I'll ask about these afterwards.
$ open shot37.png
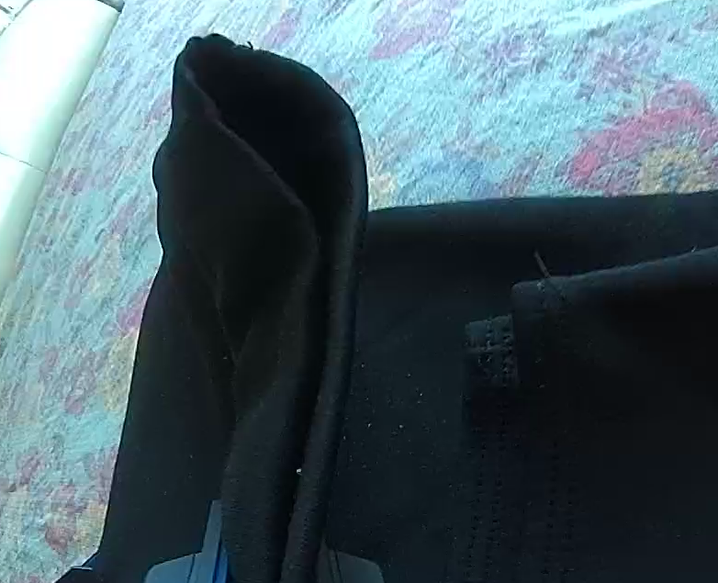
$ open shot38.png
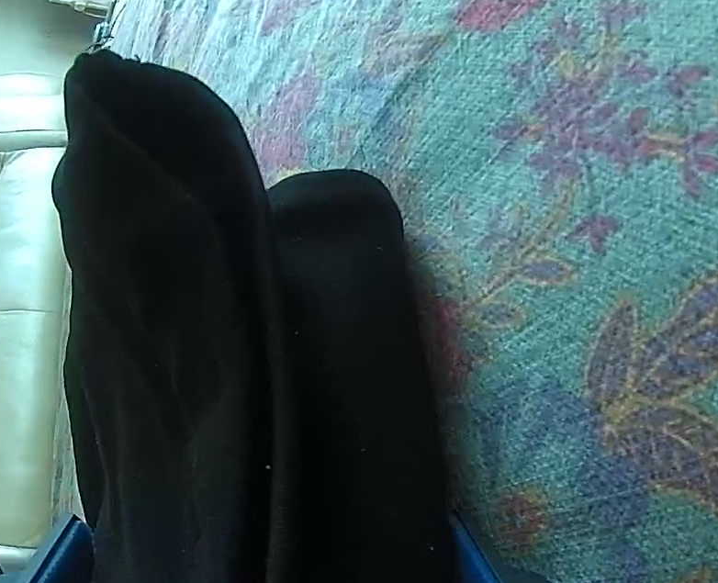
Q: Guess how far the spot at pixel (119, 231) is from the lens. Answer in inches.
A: 4.5 inches
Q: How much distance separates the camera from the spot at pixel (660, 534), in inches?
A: 3.0 inches
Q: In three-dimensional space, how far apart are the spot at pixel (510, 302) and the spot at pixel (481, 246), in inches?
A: 0.6 inches
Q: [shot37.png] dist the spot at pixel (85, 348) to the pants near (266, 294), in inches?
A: 19.4 inches
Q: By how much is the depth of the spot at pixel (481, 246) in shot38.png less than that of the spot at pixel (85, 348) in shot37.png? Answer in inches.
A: 15.7 inches
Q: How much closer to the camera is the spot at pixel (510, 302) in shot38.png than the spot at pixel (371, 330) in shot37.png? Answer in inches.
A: 4.5 inches
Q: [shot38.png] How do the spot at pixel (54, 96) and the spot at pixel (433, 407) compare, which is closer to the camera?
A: The spot at pixel (433, 407)
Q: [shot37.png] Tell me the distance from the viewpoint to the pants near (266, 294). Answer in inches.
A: 4.2 inches
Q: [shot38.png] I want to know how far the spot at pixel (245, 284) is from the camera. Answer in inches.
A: 4.2 inches
